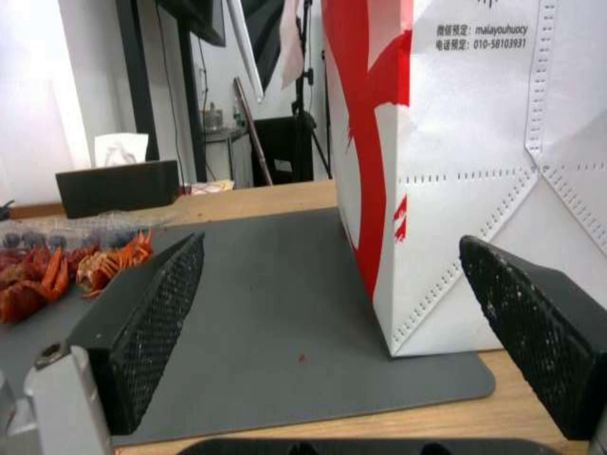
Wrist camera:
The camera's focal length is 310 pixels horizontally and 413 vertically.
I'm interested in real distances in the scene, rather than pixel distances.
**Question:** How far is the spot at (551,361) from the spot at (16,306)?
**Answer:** 0.430 m

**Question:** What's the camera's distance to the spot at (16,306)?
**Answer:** Somewhere near 0.309 m.

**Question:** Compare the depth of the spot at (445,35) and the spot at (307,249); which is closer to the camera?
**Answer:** Closer: the spot at (445,35)

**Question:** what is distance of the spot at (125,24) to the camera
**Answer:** Estimated at 0.814 m.

